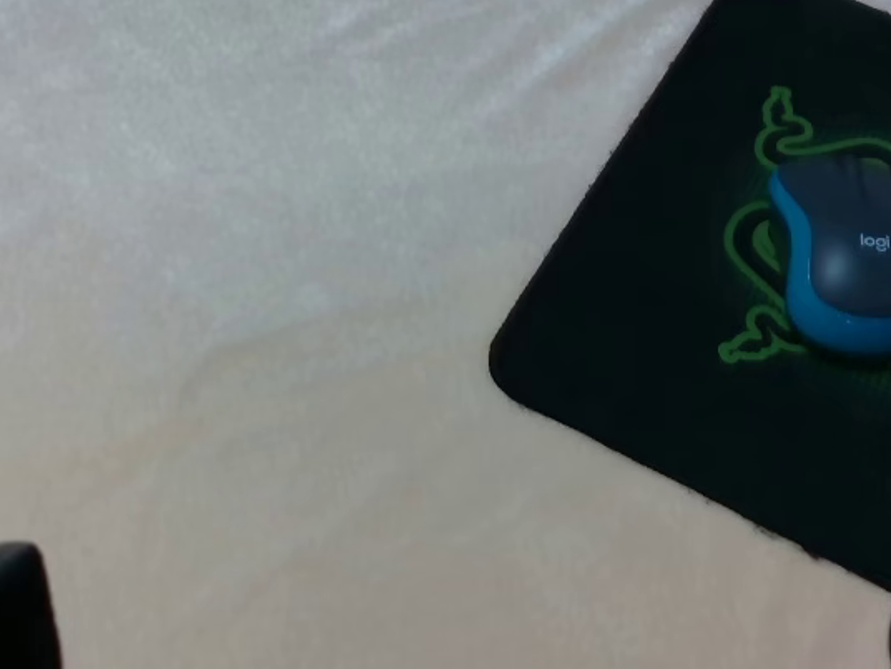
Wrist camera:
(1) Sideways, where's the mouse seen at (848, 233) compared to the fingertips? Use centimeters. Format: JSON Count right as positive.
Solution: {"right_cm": 15.1}
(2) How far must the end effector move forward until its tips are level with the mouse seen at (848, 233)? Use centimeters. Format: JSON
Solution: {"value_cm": 26.0}
